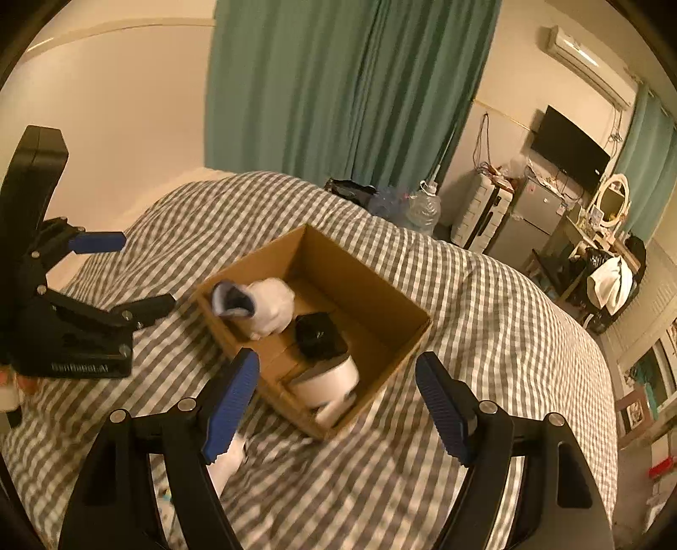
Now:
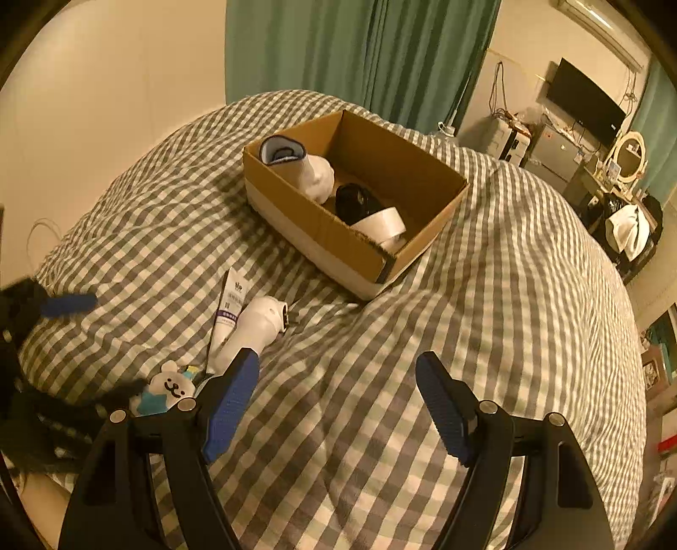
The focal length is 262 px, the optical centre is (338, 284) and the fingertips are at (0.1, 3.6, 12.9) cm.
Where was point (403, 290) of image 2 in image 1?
[355, 430]
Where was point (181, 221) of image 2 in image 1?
[144, 359]
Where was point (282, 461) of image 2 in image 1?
out of view
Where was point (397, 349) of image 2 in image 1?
[333, 510]
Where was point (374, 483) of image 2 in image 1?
out of view
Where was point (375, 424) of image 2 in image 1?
out of view
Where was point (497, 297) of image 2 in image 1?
[437, 457]
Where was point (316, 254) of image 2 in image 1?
[271, 399]
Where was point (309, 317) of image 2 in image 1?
[267, 450]
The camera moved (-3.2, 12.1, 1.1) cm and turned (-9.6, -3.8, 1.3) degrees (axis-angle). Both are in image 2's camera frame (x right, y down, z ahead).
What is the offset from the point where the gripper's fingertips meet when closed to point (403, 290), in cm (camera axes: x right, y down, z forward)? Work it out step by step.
In image 1: (355, 430)
Lens distortion: too large to triangulate
Depth ≈ 29.6 cm
Right of the camera ≈ 7.6 cm
Down from the camera ≈ 0.7 cm
Offset = (right, down, depth) - fingertips = (7.6, 0.7, 29.6) - (0.1, 3.6, 12.9) = (7.5, -2.9, 16.7) cm
Is that point where the fingertips would close? no
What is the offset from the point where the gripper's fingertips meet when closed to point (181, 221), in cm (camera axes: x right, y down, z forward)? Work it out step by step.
In image 1: (144, 359)
Lens distortion: too large to triangulate
Depth ≈ 24.8 cm
Right of the camera ≈ -17.5 cm
Down from the camera ≈ -7.0 cm
Offset = (right, down, depth) - fingertips = (-17.5, -7.0, 24.8) - (0.1, 3.6, 12.9) = (-17.6, -10.6, 11.9) cm
Is that point where the fingertips would close? no
